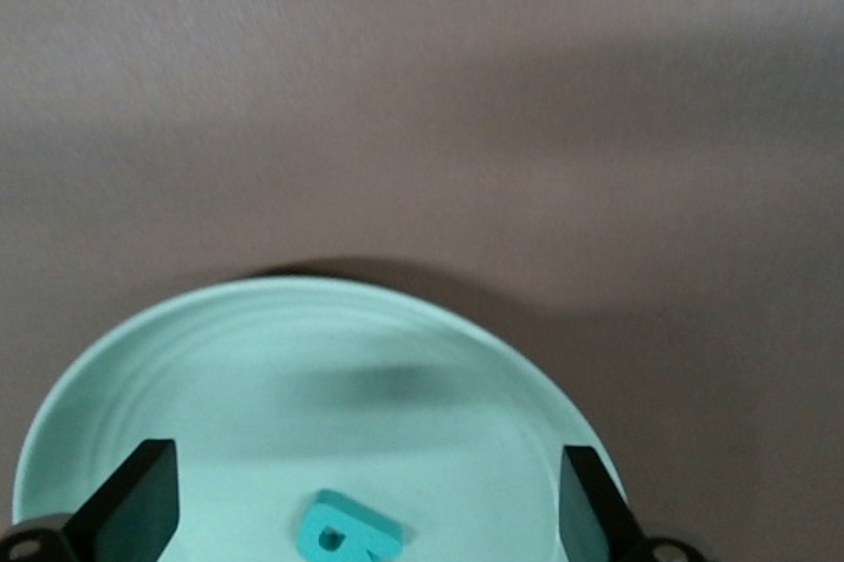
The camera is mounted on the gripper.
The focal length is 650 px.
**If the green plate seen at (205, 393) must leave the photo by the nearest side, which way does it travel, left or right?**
left

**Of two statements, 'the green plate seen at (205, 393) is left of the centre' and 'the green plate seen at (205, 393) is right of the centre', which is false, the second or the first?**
the second

